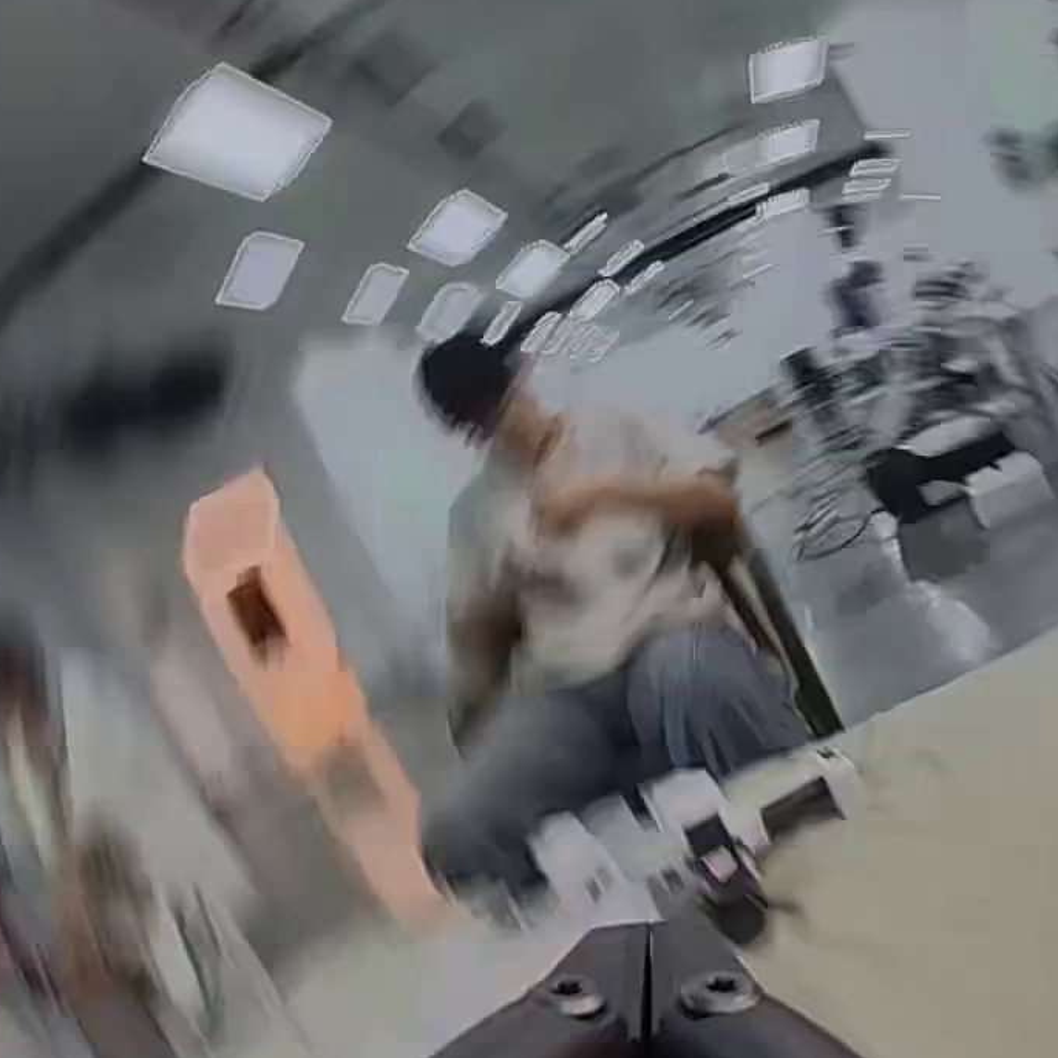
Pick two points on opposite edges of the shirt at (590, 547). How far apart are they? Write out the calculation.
True size ≈ 50.3 cm
Edges: (590, 413), (590, 680)
Apparent size = 680 − 413 = 267 px
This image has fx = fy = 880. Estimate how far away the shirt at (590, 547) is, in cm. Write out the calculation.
Distance from the camera = focal length × true size / apparent size = 880 × 50.3 / 267 = 165.8 cm
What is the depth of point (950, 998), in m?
0.497
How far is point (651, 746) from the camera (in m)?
1.342
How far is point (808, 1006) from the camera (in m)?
0.576
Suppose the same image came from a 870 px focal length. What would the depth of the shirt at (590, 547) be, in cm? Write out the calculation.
Distance from the camera = focal length × true size / apparent size = 870 × 50.3 / 267 = 163.9 cm
